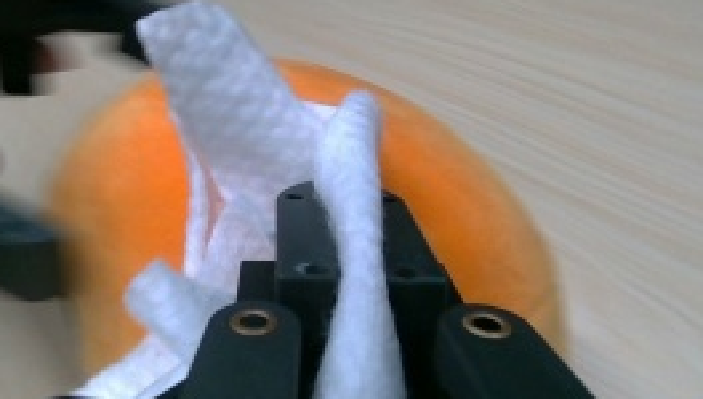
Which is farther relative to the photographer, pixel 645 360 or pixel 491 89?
pixel 491 89

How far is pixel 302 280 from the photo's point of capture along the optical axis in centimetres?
7.7

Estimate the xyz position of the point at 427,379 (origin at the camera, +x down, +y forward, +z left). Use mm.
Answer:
(23, 78, -10)

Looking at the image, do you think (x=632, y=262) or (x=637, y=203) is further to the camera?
(x=637, y=203)

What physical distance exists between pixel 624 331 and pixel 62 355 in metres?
0.209

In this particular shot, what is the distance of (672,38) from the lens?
1.140ft

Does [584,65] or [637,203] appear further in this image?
[584,65]

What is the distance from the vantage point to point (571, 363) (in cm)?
20.5

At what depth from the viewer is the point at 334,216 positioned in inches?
3.49

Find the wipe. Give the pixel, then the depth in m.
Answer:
(246,107), 0.108 m

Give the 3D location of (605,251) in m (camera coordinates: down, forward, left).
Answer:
(0.020, 0.239, -0.097)

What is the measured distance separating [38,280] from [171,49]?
0.053 metres

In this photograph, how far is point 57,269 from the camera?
10.7cm

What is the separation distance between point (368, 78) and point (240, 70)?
24.9 cm

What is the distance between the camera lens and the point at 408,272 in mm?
83

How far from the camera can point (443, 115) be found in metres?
0.314

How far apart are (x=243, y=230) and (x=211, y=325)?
47mm

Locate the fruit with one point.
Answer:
(456,198)

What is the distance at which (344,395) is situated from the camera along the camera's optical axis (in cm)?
7.1
